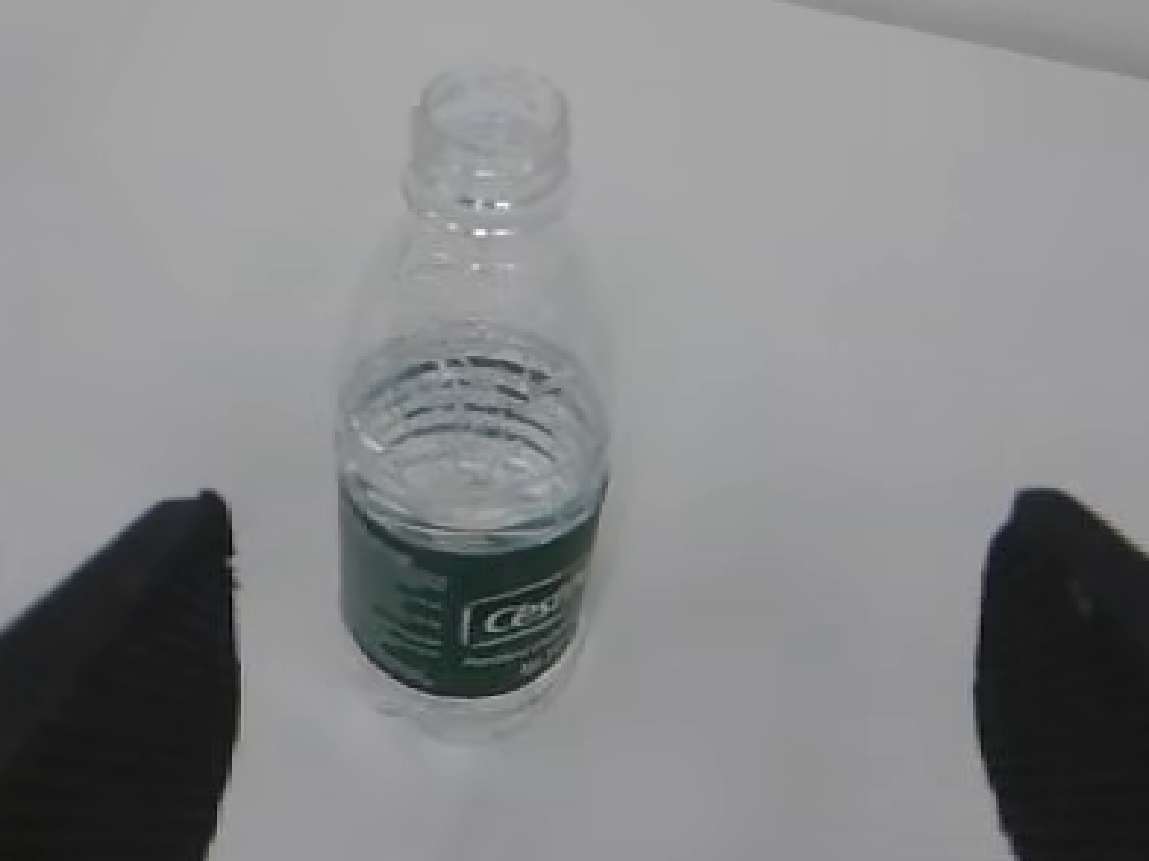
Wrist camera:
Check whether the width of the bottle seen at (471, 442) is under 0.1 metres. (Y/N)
Y

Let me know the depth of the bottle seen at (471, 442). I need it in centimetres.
I'd estimate 29.5 centimetres.

